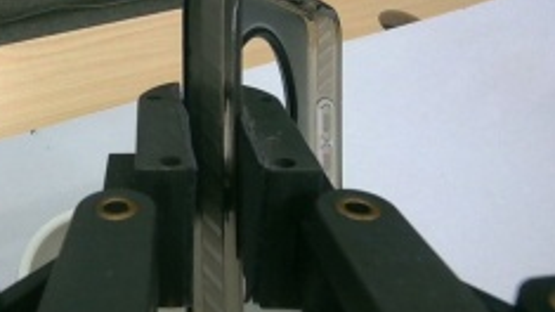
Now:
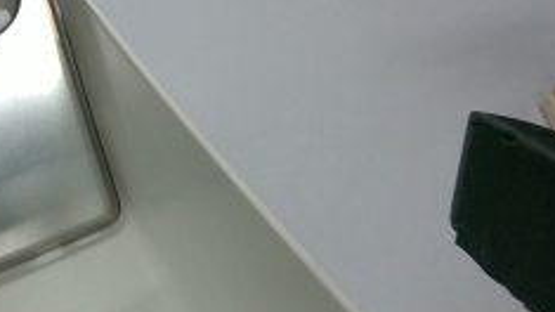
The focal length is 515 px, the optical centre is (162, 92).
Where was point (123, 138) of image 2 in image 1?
out of view
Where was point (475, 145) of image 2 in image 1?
on the gripper
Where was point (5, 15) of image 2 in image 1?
hidden
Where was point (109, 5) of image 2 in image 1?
hidden
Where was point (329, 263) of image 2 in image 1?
out of view
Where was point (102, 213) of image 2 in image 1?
out of view
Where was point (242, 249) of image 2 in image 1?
out of view
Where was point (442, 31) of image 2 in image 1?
out of view
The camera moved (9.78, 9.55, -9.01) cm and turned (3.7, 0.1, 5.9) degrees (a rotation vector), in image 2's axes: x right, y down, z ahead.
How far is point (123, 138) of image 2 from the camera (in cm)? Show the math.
Same point in image 1: out of view, so can't triangulate
Depth by eye ≈ 23.8 cm
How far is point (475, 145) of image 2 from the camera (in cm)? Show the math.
Same point in image 1: it moves with the camera, so can't triangulate
Depth by eye ≈ 8.5 cm
